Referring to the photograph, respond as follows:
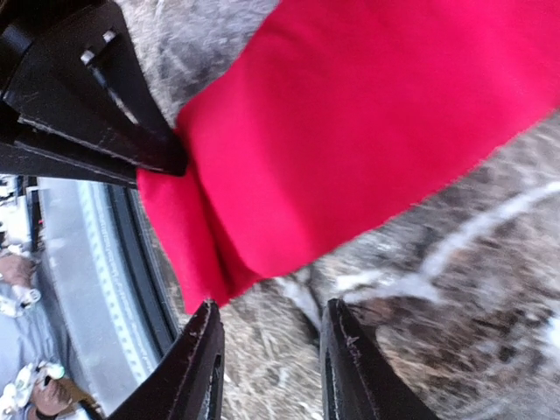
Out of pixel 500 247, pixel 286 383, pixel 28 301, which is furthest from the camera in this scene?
pixel 28 301

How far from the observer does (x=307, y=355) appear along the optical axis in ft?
0.329

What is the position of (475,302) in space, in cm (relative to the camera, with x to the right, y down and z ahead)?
(5.3, 2.4, 6.3)

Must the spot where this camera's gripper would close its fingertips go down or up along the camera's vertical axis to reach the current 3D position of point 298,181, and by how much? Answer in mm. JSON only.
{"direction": "up", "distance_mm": 38}

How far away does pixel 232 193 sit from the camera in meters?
0.105

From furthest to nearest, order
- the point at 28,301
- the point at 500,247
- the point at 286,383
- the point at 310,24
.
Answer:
the point at 28,301, the point at 286,383, the point at 310,24, the point at 500,247

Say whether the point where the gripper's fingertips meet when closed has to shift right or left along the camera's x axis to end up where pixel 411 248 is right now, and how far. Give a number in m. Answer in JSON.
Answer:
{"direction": "right", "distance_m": 0.036}

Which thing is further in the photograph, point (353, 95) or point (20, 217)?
point (20, 217)

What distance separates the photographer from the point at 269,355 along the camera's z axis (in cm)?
11.3

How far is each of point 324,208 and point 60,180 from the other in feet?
1.264

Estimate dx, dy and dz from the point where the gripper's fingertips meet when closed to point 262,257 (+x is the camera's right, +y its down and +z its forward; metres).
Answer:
(-0.004, -0.014, 0.020)

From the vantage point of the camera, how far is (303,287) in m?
0.099

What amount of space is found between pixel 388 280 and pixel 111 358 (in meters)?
0.320

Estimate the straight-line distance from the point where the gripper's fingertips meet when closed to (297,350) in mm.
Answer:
33

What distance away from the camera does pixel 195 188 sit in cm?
11.6

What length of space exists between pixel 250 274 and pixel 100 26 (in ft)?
0.341

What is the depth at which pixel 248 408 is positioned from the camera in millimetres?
129

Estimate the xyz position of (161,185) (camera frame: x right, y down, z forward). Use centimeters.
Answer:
(-4.3, -1.0, 11.2)

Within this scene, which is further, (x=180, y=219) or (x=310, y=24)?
(x=180, y=219)

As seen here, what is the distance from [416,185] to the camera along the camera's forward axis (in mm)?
69

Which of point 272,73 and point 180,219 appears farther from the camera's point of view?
point 180,219

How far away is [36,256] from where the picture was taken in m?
0.731

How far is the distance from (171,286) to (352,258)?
4.35 inches

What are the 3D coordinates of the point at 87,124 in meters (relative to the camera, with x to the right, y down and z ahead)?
(-0.054, -0.025, 0.075)

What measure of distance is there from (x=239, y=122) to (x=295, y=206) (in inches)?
1.37

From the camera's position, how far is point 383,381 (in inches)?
1.77

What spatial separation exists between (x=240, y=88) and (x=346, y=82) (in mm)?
38
